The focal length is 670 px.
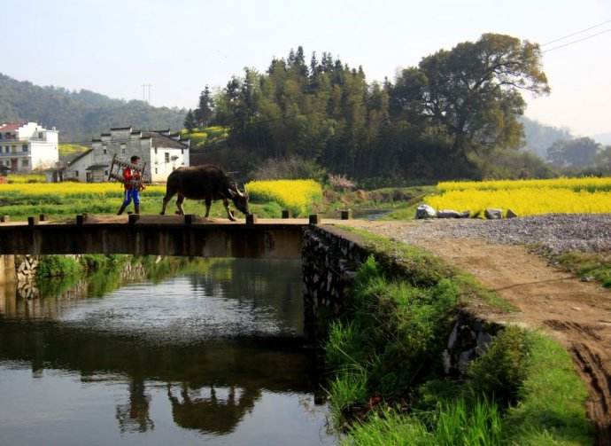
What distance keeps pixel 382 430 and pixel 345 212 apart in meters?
11.2

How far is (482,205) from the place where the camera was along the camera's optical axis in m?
24.7

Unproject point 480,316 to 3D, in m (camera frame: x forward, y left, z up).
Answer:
(7.33, -1.91, -1.03)

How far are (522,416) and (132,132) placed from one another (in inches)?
2421

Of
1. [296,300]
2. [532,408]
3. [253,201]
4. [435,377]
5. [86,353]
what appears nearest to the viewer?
[532,408]

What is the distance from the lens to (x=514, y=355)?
618 centimetres

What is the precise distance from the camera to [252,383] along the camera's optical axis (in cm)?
1204

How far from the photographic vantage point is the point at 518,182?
40.7 m

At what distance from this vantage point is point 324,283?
1343cm

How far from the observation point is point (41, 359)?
1393 centimetres

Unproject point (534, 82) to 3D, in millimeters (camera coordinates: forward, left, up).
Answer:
(75562, -25806, 15873)

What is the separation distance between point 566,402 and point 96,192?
36645 millimetres

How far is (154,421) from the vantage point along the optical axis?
10.4m

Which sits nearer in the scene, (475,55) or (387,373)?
(387,373)

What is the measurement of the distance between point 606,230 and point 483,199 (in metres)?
13.2

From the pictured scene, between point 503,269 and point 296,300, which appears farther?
point 296,300

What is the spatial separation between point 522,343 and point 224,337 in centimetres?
987

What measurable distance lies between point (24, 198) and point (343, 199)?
3136 centimetres

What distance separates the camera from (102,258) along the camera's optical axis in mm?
25906

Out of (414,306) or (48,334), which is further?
(48,334)

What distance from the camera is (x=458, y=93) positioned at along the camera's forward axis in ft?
260

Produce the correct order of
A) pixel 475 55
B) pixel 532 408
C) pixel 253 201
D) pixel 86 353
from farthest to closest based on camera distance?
pixel 475 55 → pixel 253 201 → pixel 86 353 → pixel 532 408

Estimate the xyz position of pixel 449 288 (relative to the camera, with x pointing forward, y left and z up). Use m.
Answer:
(8.83, -1.90, -0.86)
